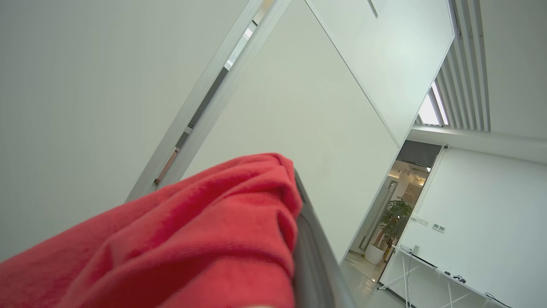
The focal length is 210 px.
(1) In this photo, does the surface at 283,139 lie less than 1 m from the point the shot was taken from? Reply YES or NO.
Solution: YES
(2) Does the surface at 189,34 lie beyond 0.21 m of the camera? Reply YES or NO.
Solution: YES
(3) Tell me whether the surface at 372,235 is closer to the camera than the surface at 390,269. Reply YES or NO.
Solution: NO
